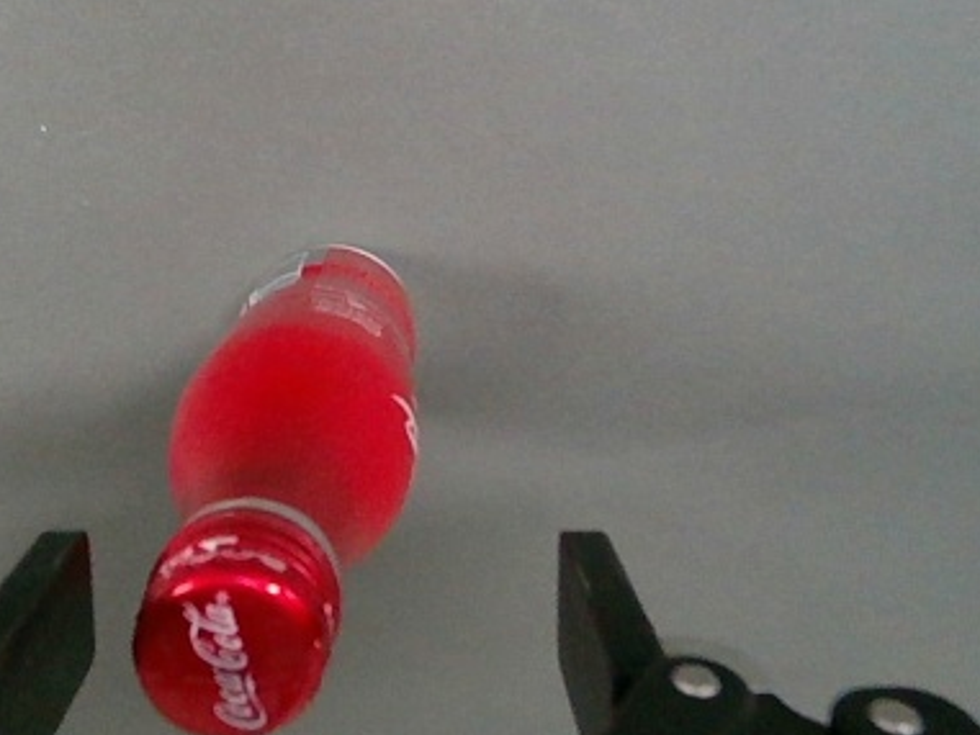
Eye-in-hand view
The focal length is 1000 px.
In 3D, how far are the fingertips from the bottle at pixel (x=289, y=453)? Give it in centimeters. 1.8
